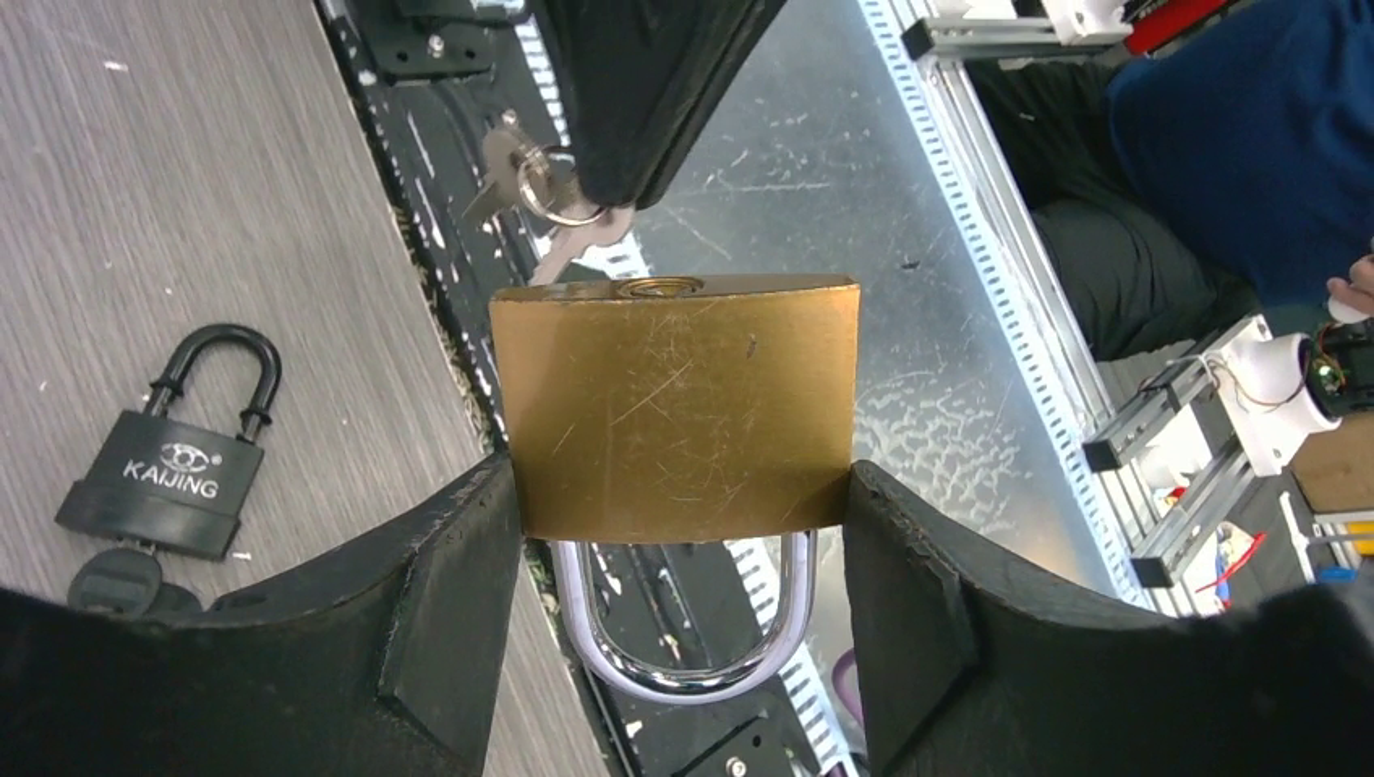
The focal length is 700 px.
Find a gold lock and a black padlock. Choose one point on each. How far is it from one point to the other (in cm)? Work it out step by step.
Gold lock: pixel (679, 376), depth ≈ 12.3 cm
Black padlock: pixel (159, 494), depth ≈ 26.8 cm
Offset in the image plane ≈ 20.7 cm
Depth offset = 26.8 − 12.3 = 14.5 cm
Distance = √(offset in the image plane² + depth offset²) = √(20.7² + 14.5²) = 25.3 cm
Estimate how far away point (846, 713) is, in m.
0.438
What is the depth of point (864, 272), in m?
0.549
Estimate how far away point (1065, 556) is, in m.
0.592
